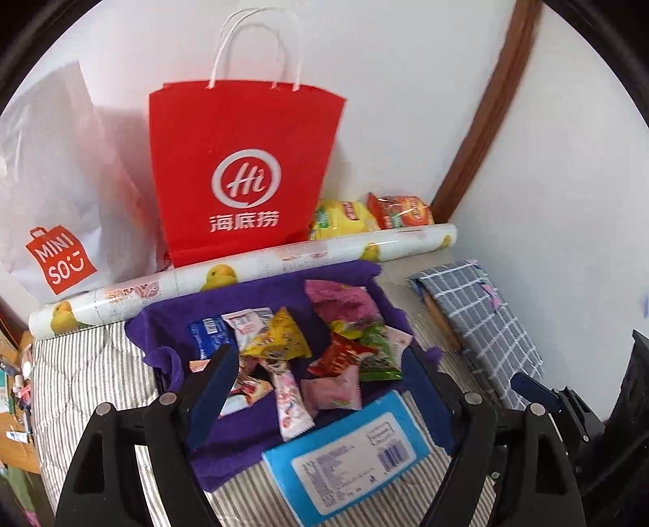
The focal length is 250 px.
Measured point to point, the surface at (465,458) and the surface at (282,222) are 35.1cm apart.
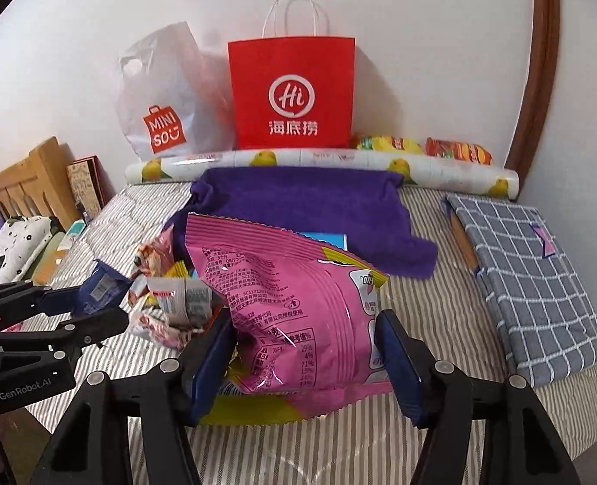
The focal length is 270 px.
Measured point to point, the surface at (195,46) and the surface at (476,126) are 66.7cm apart.
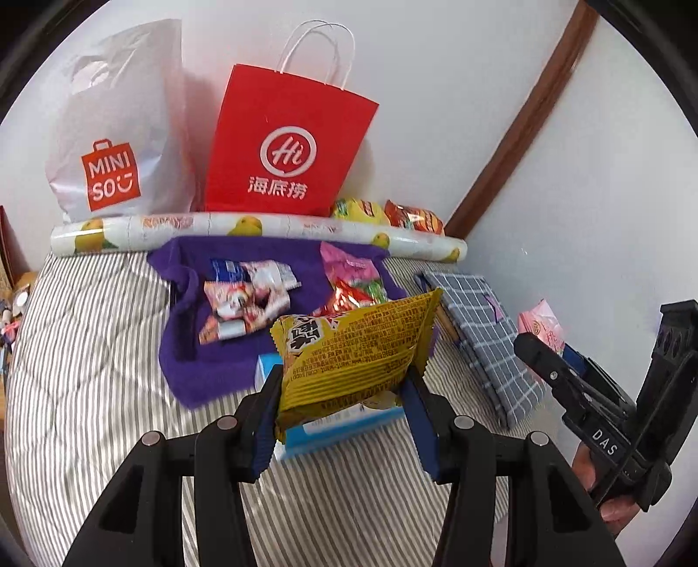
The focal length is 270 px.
Measured point to point, the surface at (455,362) and the surface at (157,110) are 57.3cm apart.
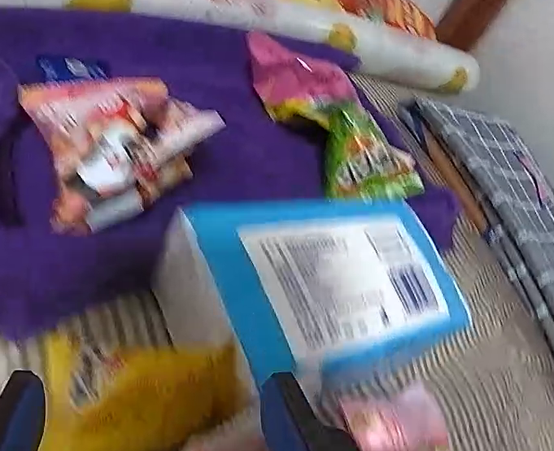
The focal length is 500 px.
Measured point to point, the surface at (26,181) and the surface at (197,169) are 11.0cm apart.
